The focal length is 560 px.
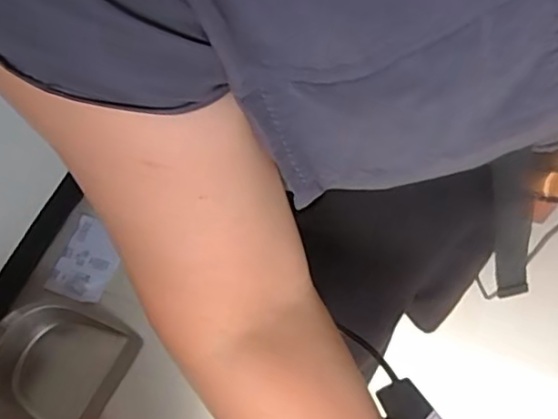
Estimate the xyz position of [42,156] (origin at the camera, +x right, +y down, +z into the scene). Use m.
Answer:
(-0.557, -0.124, 1.324)

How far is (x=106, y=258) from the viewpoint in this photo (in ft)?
4.370

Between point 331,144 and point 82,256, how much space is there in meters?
1.238

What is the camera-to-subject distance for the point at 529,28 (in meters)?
0.179

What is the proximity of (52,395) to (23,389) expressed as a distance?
0.209 ft

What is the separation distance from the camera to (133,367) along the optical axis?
1186 mm

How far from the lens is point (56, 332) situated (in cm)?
122.2

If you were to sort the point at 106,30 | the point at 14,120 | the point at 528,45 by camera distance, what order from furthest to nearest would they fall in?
the point at 14,120 > the point at 528,45 > the point at 106,30

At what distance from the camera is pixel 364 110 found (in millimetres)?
183

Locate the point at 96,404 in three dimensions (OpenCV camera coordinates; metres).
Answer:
(-0.381, 0.409, 1.163)

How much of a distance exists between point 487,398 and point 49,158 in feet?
3.739

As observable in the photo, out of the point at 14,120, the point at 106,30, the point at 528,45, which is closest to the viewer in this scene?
the point at 106,30

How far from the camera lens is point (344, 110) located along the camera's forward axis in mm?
185

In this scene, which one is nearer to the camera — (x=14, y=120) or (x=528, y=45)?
(x=528, y=45)

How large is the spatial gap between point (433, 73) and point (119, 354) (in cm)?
116.0

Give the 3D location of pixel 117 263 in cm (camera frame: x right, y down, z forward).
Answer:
(-38.2, 12.9, 132.7)

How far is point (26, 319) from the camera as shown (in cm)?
118.6

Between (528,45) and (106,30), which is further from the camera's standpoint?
(528,45)

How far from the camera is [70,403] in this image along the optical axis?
1161 mm

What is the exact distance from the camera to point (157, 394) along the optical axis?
44.89 inches

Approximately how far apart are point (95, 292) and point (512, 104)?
1.230 meters

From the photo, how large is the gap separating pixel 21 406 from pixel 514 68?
1.228 m
